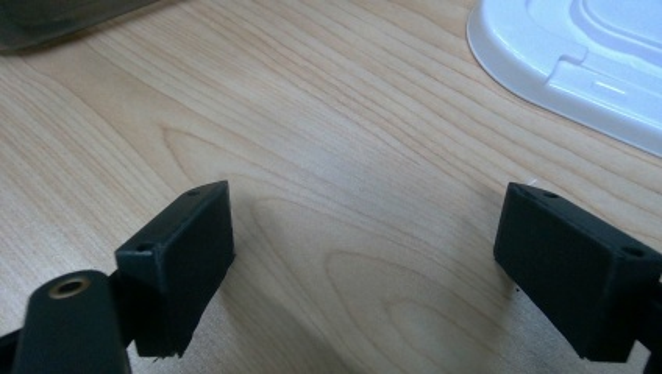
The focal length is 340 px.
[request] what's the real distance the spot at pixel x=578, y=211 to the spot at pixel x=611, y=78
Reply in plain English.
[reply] The distance separating the spot at pixel x=578, y=211 and the spot at pixel x=611, y=78 is roughly 8.1 cm.
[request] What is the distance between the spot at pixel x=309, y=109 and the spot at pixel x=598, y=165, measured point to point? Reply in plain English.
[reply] The segment joining the spot at pixel x=309, y=109 and the spot at pixel x=598, y=165 has a length of 10.2 cm.
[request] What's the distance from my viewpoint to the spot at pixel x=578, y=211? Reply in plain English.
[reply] The camera sees the spot at pixel x=578, y=211 at a depth of 7.2 cm.
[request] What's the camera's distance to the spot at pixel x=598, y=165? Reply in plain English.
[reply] The spot at pixel x=598, y=165 appears at a camera distance of 11.5 cm.
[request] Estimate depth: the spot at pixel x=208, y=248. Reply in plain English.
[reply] Judging by eye, the spot at pixel x=208, y=248 is 7.5 cm from the camera.
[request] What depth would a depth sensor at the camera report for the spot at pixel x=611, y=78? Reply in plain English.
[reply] In this image, the depth of the spot at pixel x=611, y=78 is roughly 12.0 cm.
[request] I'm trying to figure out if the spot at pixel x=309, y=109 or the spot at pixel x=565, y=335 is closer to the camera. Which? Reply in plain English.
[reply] Comparing the spot at pixel x=309, y=109 with the spot at pixel x=565, y=335, the nearer to the camera is the spot at pixel x=565, y=335.
